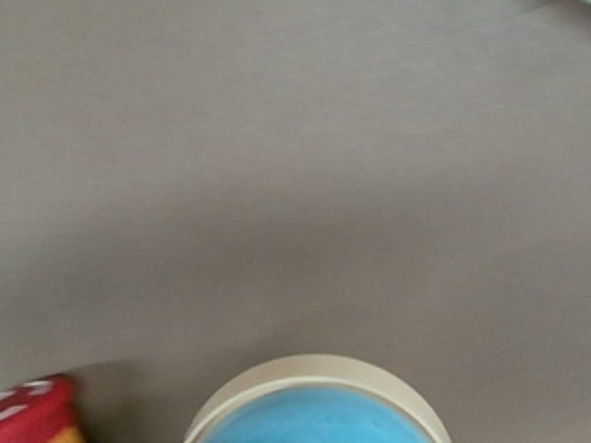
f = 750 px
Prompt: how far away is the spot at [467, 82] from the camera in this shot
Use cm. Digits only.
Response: 23.7

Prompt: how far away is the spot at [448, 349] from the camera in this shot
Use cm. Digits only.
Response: 24.9

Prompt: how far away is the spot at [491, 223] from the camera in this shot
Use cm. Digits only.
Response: 24.2

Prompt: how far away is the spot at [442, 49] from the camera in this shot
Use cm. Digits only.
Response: 23.7

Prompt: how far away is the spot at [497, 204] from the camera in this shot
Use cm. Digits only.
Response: 24.2

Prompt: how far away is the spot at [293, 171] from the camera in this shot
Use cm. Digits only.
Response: 24.6

